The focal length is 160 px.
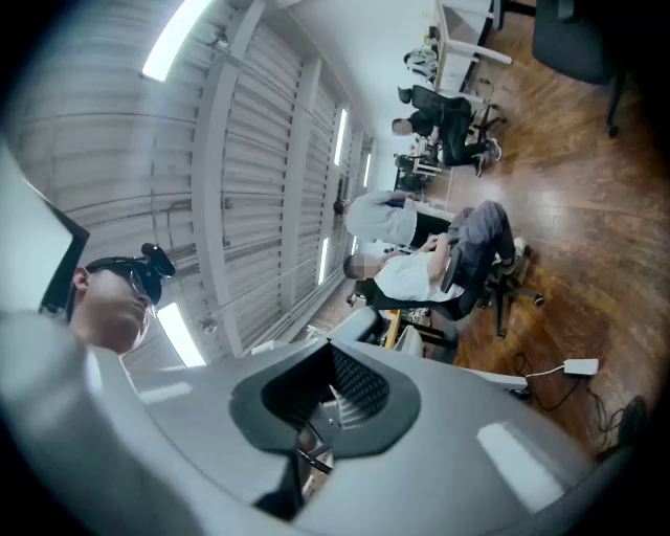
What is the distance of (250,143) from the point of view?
1.735 m

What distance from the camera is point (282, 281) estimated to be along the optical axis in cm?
311.0

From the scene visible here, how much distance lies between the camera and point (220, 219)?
57.90 inches

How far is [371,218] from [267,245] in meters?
1.902

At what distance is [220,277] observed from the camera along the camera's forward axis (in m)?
1.649

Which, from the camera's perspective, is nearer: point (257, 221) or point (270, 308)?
point (257, 221)

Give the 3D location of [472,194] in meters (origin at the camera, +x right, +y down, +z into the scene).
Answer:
(2.079, -1.025, 1.775)

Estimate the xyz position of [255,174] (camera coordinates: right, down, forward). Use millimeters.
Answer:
(-1136, -1312, 2014)

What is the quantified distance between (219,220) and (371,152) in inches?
201.37

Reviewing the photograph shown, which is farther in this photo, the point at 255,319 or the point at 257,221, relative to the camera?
the point at 255,319

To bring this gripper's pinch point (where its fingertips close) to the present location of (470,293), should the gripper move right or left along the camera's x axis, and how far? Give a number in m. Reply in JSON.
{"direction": "right", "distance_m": 0.844}

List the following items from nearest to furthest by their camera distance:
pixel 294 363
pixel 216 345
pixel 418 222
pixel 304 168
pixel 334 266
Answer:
pixel 294 363, pixel 418 222, pixel 216 345, pixel 304 168, pixel 334 266

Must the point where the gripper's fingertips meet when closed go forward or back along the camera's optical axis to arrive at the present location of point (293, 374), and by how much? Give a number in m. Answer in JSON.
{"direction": "back", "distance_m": 0.036}

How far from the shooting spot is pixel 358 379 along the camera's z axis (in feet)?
0.244

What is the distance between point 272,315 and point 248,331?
2.153 ft

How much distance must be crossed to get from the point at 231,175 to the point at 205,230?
33.60 inches

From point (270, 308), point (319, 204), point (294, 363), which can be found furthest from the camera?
point (319, 204)

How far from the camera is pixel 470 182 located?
6.087 feet

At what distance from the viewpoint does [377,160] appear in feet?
15.364

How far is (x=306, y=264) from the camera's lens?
11.910ft

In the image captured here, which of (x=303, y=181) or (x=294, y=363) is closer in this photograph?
(x=294, y=363)

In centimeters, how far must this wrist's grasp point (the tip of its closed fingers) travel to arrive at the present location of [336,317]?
386.0

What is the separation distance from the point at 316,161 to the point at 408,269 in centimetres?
322.1

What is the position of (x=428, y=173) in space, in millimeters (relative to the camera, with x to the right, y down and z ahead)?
(2970, -2787, 4057)

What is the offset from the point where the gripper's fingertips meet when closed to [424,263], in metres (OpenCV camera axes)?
(0.545, -0.051, 0.742)

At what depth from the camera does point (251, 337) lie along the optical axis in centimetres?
255.6

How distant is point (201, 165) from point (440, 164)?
4990 mm
